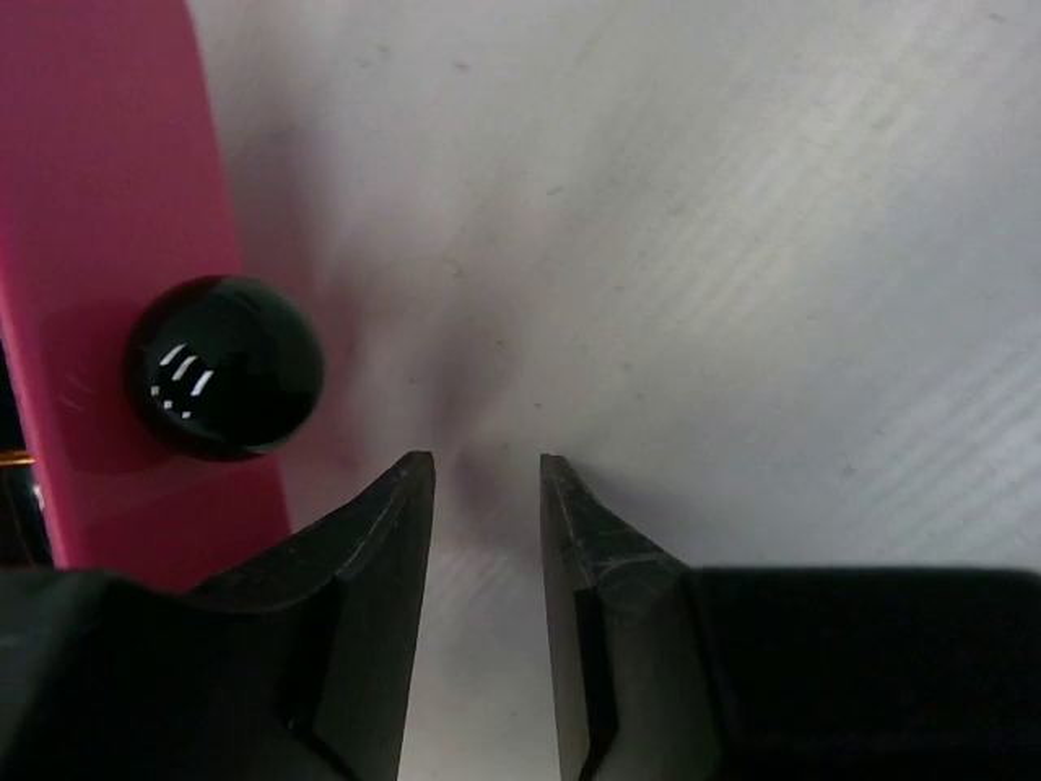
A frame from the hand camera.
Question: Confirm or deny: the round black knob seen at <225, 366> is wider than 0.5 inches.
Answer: yes

